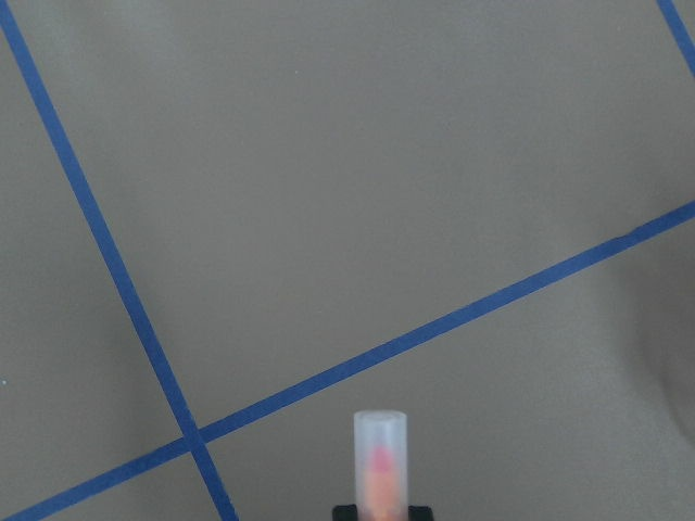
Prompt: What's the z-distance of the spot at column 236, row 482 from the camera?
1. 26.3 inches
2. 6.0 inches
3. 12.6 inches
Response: 3. 12.6 inches

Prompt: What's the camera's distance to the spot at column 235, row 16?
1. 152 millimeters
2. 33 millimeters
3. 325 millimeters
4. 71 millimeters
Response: 3. 325 millimeters

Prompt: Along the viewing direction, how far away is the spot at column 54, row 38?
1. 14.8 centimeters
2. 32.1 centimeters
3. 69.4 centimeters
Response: 2. 32.1 centimeters

